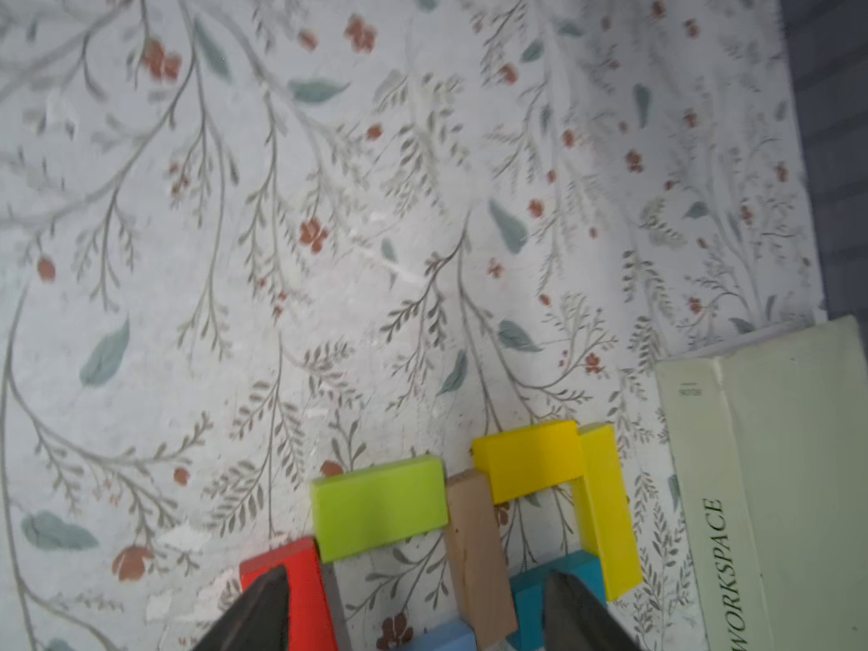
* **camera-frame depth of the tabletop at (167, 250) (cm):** 17.2
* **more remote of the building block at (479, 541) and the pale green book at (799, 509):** pale green book
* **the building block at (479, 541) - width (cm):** 2.8
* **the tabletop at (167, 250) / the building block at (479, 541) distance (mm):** 186
